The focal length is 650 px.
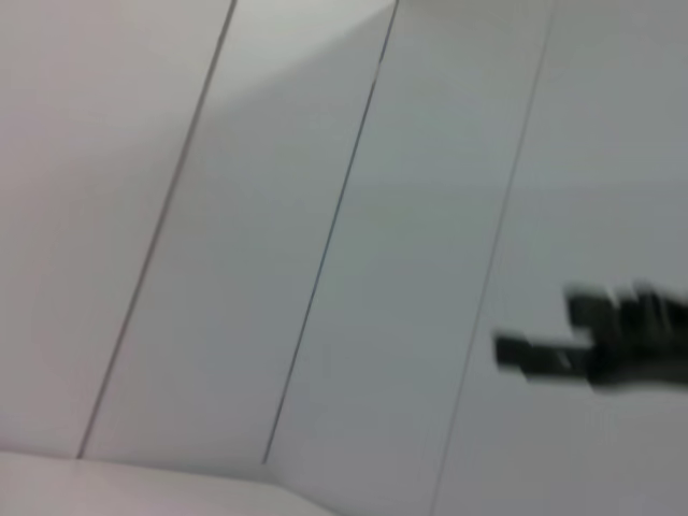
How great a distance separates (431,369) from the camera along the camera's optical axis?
1030 millimetres

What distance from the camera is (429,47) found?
1.256 m

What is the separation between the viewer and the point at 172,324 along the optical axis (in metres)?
1.063

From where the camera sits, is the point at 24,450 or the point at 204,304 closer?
the point at 24,450

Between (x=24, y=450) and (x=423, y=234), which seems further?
(x=423, y=234)

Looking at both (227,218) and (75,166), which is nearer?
(75,166)

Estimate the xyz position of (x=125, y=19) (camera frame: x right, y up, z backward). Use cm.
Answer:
(-32.1, 36.7, -100.1)

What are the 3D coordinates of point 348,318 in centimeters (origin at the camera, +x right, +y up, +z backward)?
(2.0, -10.2, -116.5)

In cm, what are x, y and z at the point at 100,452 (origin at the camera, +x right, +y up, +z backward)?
(-35.8, -28.8, -99.8)

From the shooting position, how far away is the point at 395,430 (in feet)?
3.409

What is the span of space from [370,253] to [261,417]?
35.4 centimetres

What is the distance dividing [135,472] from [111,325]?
0.224 metres

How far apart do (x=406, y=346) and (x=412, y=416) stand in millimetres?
113

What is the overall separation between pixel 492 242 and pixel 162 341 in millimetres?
548

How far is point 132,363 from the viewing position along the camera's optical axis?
1.024 metres

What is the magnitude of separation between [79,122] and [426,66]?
634 mm

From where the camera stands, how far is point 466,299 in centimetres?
102.8

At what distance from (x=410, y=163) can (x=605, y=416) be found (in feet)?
1.804

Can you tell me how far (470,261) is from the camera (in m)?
1.047

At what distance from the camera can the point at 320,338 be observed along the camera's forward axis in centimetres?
119.1

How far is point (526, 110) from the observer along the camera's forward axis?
3.539 feet
